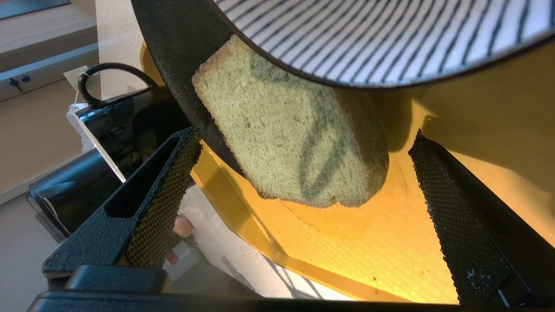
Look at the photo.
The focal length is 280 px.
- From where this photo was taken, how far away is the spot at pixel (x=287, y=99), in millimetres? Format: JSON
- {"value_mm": 130}
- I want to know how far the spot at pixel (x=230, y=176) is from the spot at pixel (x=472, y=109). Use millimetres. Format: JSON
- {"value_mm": 272}
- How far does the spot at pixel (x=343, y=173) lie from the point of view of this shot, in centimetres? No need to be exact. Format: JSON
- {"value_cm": 13}
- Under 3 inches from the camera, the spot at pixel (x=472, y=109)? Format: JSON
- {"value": false}
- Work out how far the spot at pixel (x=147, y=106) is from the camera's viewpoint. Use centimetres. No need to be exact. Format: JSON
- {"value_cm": 25}
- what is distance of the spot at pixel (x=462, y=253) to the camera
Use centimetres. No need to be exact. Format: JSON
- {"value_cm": 8}
